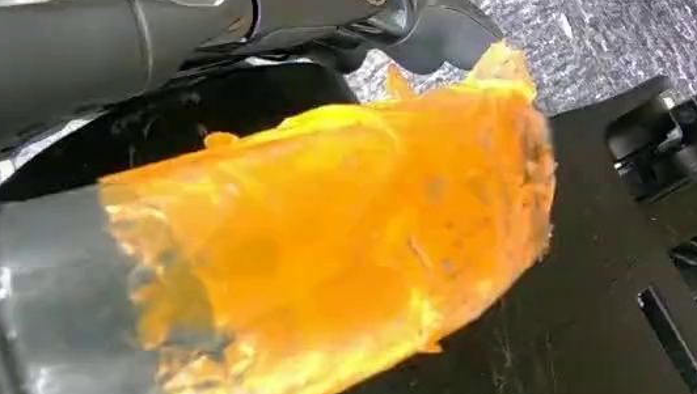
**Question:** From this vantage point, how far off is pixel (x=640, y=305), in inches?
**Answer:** Depth: 5.1 inches.

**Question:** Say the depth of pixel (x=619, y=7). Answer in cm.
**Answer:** I'd estimate 46.6 centimetres.

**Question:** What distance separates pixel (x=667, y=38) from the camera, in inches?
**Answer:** About 17.9 inches.

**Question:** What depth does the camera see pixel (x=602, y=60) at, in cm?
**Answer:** Estimated at 47.5 centimetres.

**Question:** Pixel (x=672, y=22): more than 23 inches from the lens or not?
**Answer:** No.

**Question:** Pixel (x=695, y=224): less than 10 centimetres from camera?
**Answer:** No.

